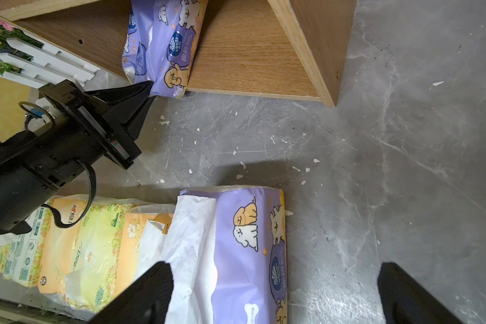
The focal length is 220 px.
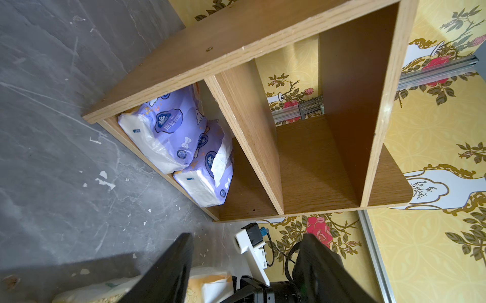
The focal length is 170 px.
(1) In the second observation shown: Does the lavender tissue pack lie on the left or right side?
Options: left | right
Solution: left
